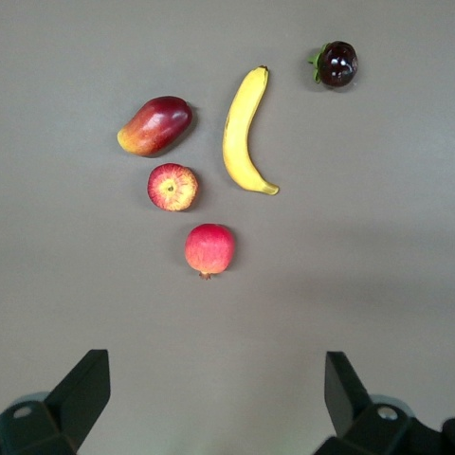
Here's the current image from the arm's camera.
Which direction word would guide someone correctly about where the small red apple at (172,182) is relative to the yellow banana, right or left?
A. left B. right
A

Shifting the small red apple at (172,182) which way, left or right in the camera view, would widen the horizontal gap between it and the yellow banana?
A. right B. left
B

